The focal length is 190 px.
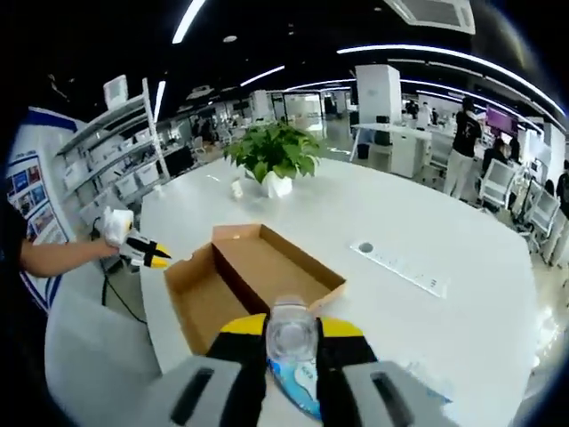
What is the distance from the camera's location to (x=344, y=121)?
528.3 centimetres

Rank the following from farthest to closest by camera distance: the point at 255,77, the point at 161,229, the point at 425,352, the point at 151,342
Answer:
1. the point at 255,77
2. the point at 161,229
3. the point at 151,342
4. the point at 425,352

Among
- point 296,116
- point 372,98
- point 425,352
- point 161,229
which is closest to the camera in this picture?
point 425,352

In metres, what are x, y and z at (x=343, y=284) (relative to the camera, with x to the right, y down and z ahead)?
(0.099, 0.108, 0.344)

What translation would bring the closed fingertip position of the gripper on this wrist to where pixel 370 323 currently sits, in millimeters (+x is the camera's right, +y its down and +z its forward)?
(144, 133, 189)

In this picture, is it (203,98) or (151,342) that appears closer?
(151,342)

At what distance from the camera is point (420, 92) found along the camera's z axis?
3.78 m

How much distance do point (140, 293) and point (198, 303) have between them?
1705mm

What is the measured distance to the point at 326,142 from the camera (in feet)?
16.65

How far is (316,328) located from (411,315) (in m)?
0.34

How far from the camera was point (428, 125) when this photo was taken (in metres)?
3.54

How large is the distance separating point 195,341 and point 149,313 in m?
0.24

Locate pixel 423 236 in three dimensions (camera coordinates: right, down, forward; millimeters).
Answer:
(414, 23, 488)

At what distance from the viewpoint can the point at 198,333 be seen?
324mm

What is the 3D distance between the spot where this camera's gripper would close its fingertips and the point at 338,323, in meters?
0.04

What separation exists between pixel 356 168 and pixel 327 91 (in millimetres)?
5940

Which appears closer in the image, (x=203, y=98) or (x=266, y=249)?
(x=266, y=249)

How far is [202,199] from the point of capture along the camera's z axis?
890 mm

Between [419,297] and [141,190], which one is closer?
[419,297]

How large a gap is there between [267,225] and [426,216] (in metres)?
0.58

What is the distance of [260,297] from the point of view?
0.30 m

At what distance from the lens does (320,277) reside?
1.331ft

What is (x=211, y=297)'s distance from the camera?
40.7 cm

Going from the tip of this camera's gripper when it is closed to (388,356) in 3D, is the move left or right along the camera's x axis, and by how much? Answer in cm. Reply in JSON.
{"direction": "right", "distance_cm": 16.4}

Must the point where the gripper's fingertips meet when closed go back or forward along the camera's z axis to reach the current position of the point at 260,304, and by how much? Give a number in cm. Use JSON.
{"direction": "forward", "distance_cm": 18.6}

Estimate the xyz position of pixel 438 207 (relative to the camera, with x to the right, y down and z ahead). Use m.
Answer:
(0.606, -0.087, 0.602)

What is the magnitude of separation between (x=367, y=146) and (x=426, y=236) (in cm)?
372.7
